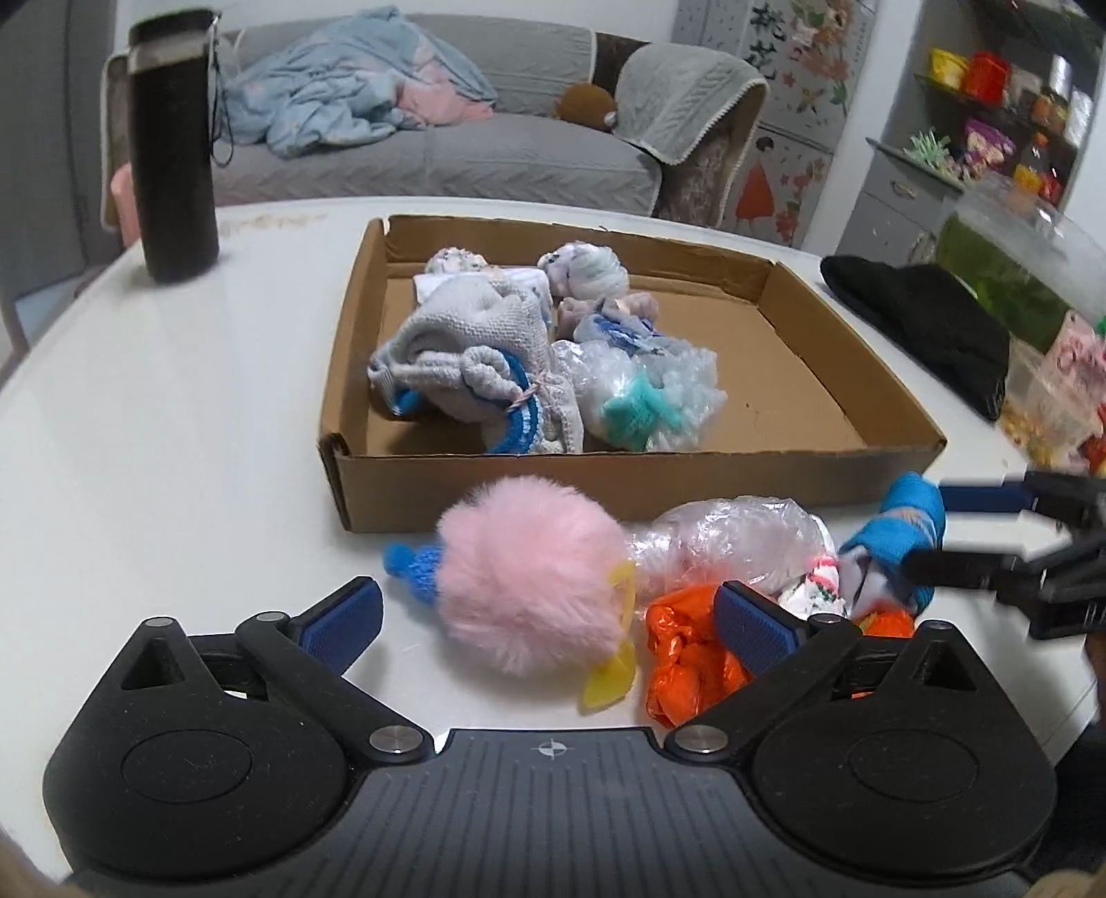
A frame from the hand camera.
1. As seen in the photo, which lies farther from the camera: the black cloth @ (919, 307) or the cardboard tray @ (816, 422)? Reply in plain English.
The black cloth is deeper.
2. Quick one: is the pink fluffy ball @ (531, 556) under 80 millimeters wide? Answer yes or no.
yes
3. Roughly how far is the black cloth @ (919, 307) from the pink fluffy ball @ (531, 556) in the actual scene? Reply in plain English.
Around 536 millimeters.
